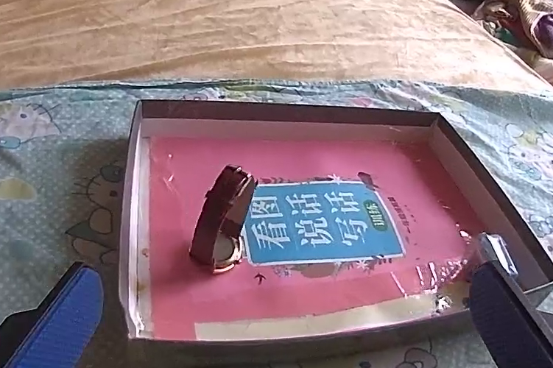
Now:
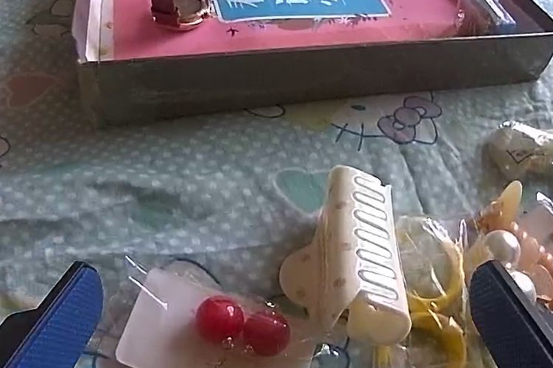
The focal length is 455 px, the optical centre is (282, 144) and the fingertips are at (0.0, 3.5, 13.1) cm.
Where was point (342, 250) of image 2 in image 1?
out of view
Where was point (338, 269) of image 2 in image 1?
out of view
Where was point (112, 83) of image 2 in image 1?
[156, 352]
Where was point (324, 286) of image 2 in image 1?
out of view
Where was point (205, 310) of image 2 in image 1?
out of view
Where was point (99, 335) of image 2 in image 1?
out of view
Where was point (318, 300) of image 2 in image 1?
out of view
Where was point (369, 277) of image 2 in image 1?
out of view
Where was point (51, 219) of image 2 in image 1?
out of view
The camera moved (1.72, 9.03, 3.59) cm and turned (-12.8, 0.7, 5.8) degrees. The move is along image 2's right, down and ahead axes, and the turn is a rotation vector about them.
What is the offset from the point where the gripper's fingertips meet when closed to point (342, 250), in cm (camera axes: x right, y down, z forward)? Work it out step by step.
In image 1: out of view, so can't triangulate
Depth by eye ≈ 14.8 cm
Right of the camera = (x − centre x) × depth / focal length = (342 − 282) × 14.8 / 455 = 2.0 cm
Down from the camera = (y − centre y) × depth / focal length = (250 − 144) × 14.8 / 455 = 3.4 cm
From the fingertips = (right, down, depth) − fingertips = (2.0, 3.4, 14.8) − (0.0, 3.5, 13.1) = (2.0, -0.1, 1.7) cm
Would the fingertips close on that exact spot? no
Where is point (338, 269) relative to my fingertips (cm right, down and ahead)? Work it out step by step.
In image 1: out of view, so can't triangulate
Depth by eye ≈ 14.2 cm
Right of the camera ≈ 1.8 cm
Down from the camera ≈ 4.1 cm
From the fingertips = (right, down, depth) − fingertips = (1.8, 4.1, 14.2) − (0.0, 3.5, 13.1) = (1.8, 0.6, 1.1) cm
Would the fingertips close on that exact spot? maybe
